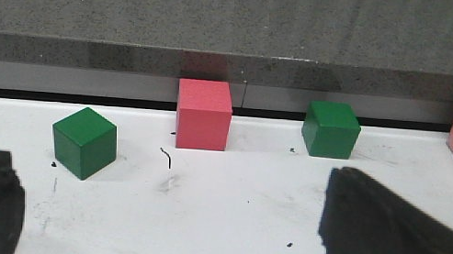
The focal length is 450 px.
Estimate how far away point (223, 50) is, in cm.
53.9
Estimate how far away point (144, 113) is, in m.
0.578
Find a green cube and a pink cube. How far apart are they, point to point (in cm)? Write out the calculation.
Green cube: at (84, 138), depth ≈ 45.8 cm
Pink cube: at (203, 115), depth ≈ 50.1 cm
Offset in the image plane ≈ 12.4 cm
Depth offset = 50.1 − 45.8 = 4.3 cm
Straight-line distance = √(offset in the image plane² + depth offset²) = √(12.4² + 4.3²) = 13.1 cm
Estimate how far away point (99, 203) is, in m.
0.454
